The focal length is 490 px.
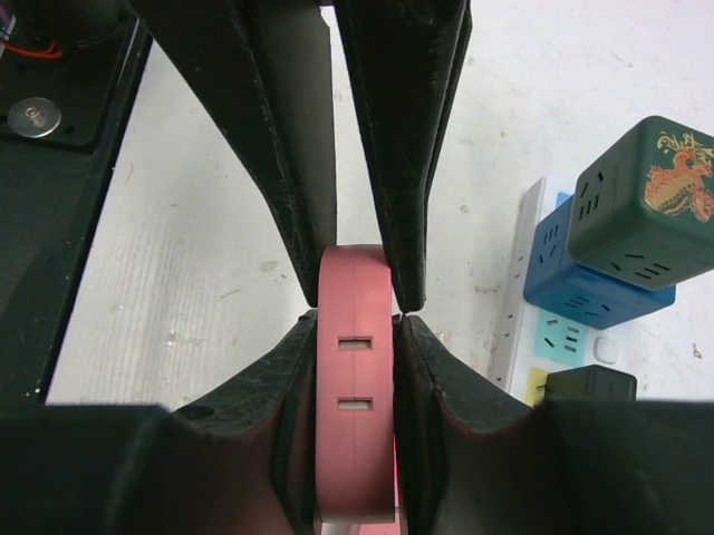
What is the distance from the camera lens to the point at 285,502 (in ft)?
0.267

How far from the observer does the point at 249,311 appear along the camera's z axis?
30.2 centimetres

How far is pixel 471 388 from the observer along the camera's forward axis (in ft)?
0.290

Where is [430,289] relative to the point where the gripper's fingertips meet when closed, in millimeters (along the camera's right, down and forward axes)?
(48, -3, 176)

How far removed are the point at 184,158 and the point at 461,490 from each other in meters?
0.314

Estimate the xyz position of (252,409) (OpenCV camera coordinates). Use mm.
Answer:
(-17, 23, 78)

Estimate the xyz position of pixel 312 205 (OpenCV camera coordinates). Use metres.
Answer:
(-0.010, -0.014, 0.107)

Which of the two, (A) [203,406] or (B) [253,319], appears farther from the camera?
(B) [253,319]

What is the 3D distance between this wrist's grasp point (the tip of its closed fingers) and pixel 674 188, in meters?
0.150

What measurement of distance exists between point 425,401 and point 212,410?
0.122 feet

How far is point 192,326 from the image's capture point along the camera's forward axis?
0.294m

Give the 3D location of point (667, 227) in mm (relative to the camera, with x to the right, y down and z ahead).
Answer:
(128, -16, 195)

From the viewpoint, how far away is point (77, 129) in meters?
0.314

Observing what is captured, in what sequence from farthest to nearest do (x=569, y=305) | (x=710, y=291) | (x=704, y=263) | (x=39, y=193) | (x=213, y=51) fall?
1. (x=710, y=291)
2. (x=39, y=193)
3. (x=569, y=305)
4. (x=704, y=263)
5. (x=213, y=51)

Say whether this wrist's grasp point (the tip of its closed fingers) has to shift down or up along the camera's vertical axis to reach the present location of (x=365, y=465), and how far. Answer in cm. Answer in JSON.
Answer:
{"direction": "down", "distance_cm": 2.2}

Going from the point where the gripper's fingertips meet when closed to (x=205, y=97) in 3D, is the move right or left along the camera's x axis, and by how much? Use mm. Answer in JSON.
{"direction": "left", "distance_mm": 28}

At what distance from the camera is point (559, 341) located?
29.5cm

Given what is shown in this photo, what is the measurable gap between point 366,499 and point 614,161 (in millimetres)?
198

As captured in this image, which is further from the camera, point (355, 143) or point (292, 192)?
point (355, 143)

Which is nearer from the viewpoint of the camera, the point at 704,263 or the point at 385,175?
the point at 385,175

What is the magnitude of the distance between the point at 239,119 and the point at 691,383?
1.220ft

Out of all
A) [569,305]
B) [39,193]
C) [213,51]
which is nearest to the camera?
[213,51]

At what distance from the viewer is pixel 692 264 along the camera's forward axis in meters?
0.209

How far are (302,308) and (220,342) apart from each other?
5.4 centimetres

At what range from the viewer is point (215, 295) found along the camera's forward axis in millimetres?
302

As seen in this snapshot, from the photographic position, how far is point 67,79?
32.4cm

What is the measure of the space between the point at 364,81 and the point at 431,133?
15mm
